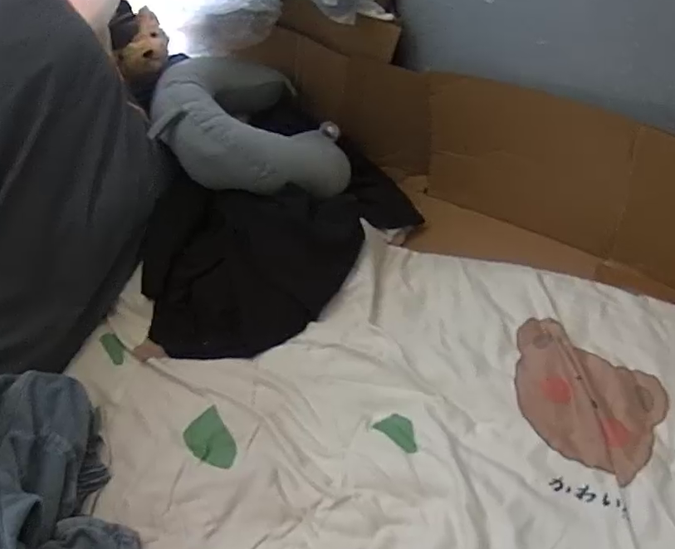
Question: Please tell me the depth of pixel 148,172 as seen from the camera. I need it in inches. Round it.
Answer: 29 in

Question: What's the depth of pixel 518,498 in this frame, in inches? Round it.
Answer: 21 in

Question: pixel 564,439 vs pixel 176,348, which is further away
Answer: Pixel 176,348

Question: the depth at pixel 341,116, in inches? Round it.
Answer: 37 in

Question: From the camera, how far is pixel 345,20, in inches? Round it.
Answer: 31 in

